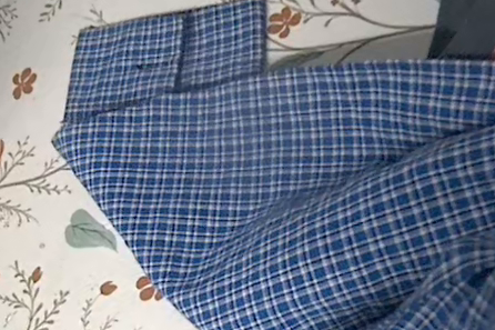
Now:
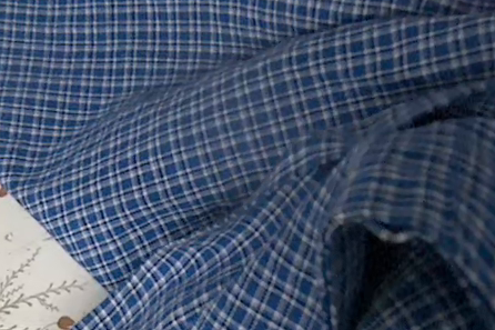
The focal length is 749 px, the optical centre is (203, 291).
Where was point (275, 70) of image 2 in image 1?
[422, 173]
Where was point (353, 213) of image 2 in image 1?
out of view
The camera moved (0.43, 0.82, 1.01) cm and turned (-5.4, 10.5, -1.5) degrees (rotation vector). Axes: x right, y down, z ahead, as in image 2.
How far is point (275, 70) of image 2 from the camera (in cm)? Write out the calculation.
Match in image 1: (422, 173)
Lens distortion: small, but non-square pixels can throw off triangulation
Estimated depth ≈ 24.5 cm
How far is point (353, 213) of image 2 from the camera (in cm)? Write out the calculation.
Match in image 1: out of view, so can't triangulate
Estimated depth ≈ 13.9 cm
